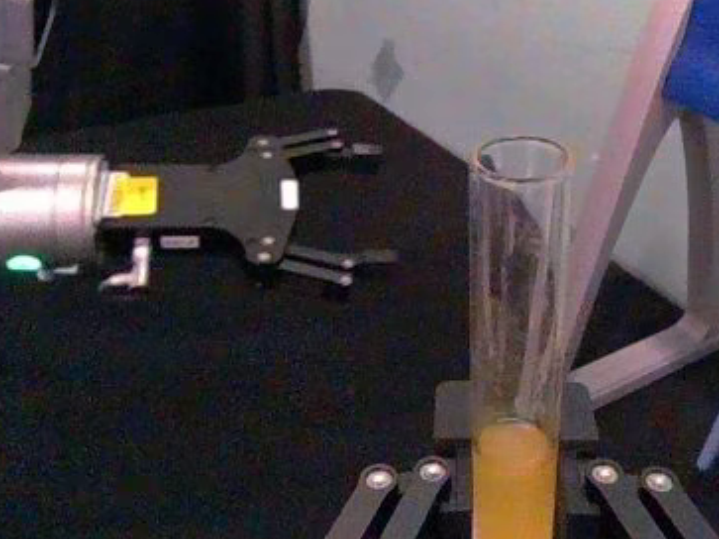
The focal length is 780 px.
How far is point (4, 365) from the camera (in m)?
0.48
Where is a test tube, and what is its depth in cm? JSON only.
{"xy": [510, 335], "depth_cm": 12.6}
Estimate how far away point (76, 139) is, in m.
0.82
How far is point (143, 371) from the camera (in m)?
0.48
